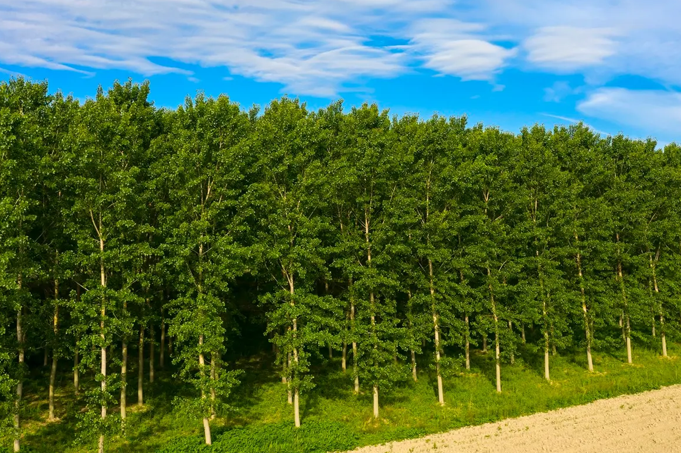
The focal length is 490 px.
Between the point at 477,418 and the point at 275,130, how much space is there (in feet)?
73.2

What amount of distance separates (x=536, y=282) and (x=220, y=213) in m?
24.9

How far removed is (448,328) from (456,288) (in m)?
6.17

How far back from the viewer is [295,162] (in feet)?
100

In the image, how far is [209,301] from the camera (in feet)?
86.6

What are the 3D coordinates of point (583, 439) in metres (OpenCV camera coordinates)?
(13.27, 11.68, 27.64)

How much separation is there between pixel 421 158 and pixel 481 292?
1150cm

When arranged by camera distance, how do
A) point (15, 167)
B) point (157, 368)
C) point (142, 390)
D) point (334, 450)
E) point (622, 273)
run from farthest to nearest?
point (622, 273), point (157, 368), point (142, 390), point (334, 450), point (15, 167)

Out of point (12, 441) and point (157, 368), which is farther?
point (157, 368)

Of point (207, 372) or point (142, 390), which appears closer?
point (207, 372)

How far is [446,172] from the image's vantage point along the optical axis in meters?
34.1

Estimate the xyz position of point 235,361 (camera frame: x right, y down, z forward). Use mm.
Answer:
(-8982, 11547, 41449)

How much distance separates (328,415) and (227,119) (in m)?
19.7

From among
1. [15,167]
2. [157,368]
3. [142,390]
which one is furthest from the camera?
[157,368]

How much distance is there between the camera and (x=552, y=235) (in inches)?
1598

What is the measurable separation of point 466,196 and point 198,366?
22575mm

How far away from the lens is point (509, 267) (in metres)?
37.5

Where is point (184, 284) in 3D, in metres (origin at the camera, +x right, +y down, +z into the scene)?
(-8.74, 3.26, 26.99)

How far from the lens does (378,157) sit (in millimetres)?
33456

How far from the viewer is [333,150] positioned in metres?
36.6

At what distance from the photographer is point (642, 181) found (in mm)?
46871

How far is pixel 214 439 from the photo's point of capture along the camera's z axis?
26.9 m

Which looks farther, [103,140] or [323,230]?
[323,230]
